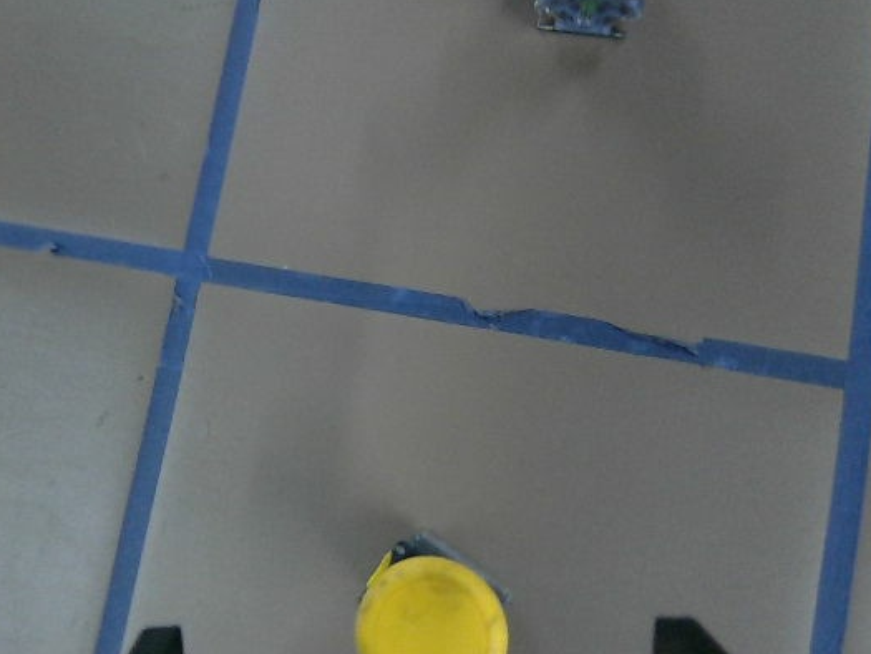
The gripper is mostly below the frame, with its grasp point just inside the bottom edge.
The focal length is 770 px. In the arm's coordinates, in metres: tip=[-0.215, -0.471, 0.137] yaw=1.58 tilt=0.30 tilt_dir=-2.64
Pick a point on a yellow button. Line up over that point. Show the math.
Yellow button: at (432, 634)
Going straight down, the gripper lands at: (429, 598)
Error right in the picture ≈ 0.000 m
Error up in the picture ≈ -0.010 m
Picture right, in the arm's axes = (cos(yaw), sin(yaw)) = (cos(1.58), sin(1.58)) = (-0.009, 1.000)
Picture up, in the arm's axes = (-sin(yaw), cos(yaw)) = (-1.000, -0.009)
Move = error right × picture right + error up × picture up = 0.000 × (-0.009, 1.000) + (-0.010) × (-1.000, -0.009) = (0.010, 0.000) m
New position = tip + move = (-0.215, -0.471) + (0.010, 0.000) = (-0.205, -0.471) m
Distance to move = √(0.010² + 0.000²) = 0.010 m
Lined up to begin with (within 0.02 m)? 0.010 < 0.02, so yes
